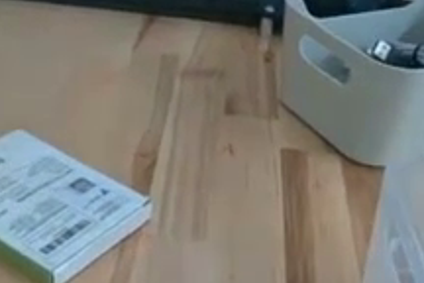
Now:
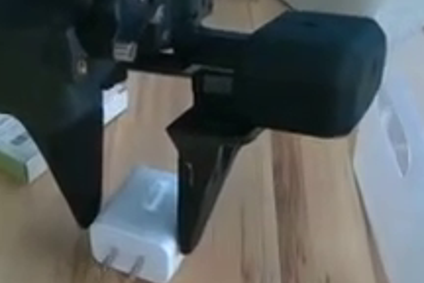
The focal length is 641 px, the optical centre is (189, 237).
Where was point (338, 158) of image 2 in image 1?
[350, 282]
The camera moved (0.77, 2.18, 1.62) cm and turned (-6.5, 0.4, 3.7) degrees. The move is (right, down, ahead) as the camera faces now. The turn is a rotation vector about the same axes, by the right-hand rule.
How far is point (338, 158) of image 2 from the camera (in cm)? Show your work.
In image 1: (350, 282)
Lens distortion: small
Corrected for the turn = (350, 282) rotated by (6.5, -0.4, -3.7) degrees = (345, 199)
Disparity in y = 199 - 158 = 41 px
Pixels from centre = 199 - 237 = -38 px
Depth = (focal length · move down - pixels from centre · move ahead) / disparity = (641 · 2.18 - (-38) · 1.62) / 41 = (1397.38 - (-61.56)) / 41 = 1458.94 / 41 = 35.6 cm
